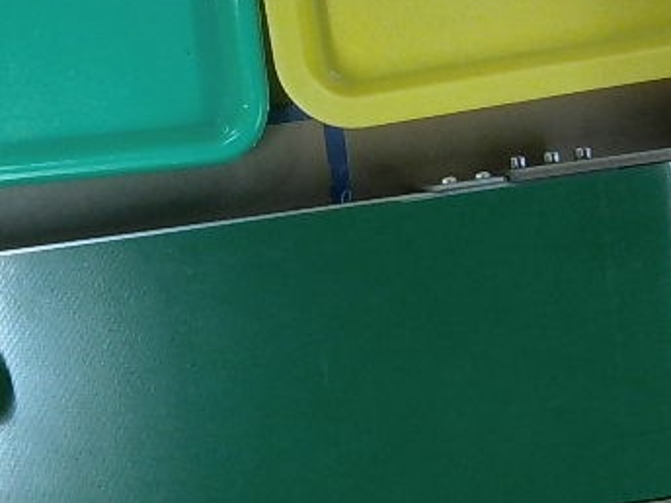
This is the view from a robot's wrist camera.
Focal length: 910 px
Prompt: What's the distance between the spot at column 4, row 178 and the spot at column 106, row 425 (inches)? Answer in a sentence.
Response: The real-world distance between the spot at column 4, row 178 and the spot at column 106, row 425 is approximately 5.0 inches.

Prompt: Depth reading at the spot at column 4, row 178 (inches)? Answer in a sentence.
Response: Relative to the camera, the spot at column 4, row 178 sits at a depth of 16.8 inches.

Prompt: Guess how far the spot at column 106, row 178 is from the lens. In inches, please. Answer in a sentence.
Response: The distance between the lens and the spot at column 106, row 178 is 17.8 inches.

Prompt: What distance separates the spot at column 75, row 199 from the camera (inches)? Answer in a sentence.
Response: The spot at column 75, row 199 appears at a camera distance of 17.9 inches.

